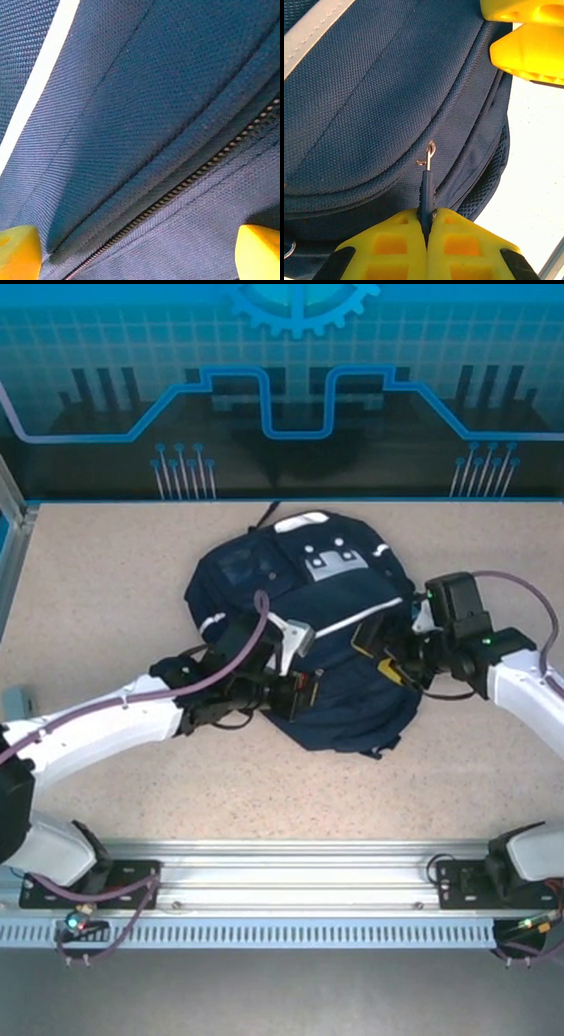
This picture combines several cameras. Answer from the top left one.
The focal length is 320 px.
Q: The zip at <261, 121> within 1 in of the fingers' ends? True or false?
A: false
